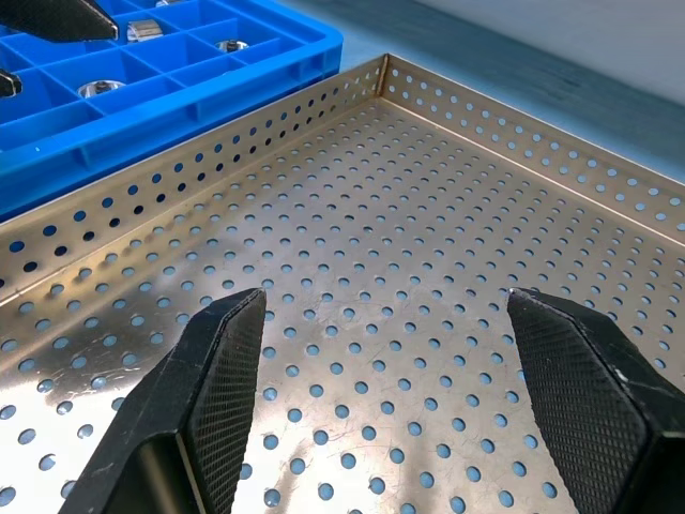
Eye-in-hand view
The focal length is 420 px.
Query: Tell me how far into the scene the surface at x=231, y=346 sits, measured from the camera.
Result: 76mm.
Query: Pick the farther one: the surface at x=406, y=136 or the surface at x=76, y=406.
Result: The surface at x=406, y=136.
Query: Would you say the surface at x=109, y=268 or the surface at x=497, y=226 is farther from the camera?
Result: The surface at x=497, y=226.
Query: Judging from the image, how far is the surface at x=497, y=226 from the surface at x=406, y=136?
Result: 115mm.
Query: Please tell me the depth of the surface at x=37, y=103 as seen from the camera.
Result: 278mm.
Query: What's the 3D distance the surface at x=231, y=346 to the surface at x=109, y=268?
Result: 184mm.
